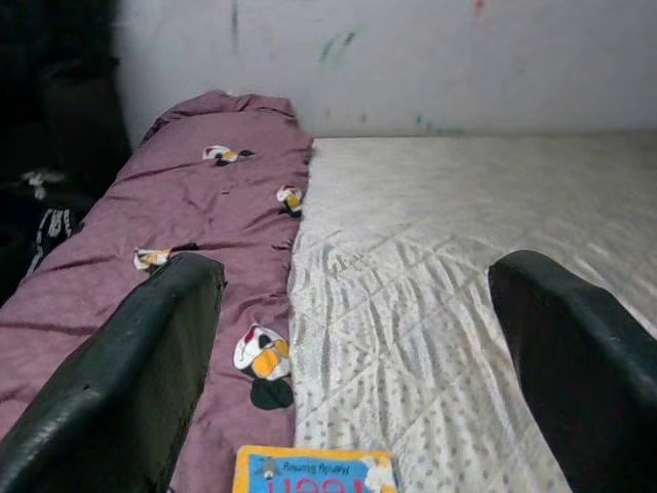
[INFO] nearest to cam (point (419,182)|point (416,406)): Point (416,406)
[INFO] measured depth of point (232,450): 16.6 inches
[INFO] depth of point (54,34): 36.2 inches
[INFO] sensor-to-point (148,202) distance: 36.5 inches
